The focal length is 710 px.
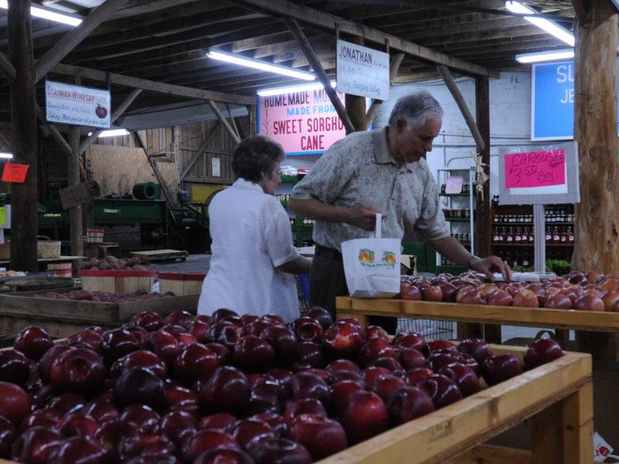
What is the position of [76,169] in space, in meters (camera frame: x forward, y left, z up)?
(13.47, 4.36, 1.17)

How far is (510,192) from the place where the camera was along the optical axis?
3780mm

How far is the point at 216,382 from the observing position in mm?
1320

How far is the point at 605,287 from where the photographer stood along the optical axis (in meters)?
3.04

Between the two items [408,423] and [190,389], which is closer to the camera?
[408,423]

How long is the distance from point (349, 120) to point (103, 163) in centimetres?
1197

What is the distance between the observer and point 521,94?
1509cm

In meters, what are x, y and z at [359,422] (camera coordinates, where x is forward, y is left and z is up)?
(1.23, -0.09, -0.33)

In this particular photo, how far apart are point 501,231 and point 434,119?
12042 millimetres

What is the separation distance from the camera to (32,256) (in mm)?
7165

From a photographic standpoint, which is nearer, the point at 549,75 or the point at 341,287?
the point at 341,287

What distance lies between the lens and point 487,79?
561 inches

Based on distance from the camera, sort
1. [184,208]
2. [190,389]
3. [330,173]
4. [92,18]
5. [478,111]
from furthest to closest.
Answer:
[184,208] → [478,111] → [92,18] → [330,173] → [190,389]

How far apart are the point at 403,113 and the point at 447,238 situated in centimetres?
85

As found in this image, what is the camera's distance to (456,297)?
3.01 m

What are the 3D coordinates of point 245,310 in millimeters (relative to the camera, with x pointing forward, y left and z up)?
(3513, 315, -390)

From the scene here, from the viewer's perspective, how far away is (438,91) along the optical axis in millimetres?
16348

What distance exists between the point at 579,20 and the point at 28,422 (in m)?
4.01

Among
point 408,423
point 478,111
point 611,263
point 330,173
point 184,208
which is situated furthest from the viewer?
point 184,208

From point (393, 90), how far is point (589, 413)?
1580 centimetres

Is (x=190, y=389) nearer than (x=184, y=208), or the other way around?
(x=190, y=389)

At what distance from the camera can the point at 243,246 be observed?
3.50 m

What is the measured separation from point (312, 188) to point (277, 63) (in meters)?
10.0
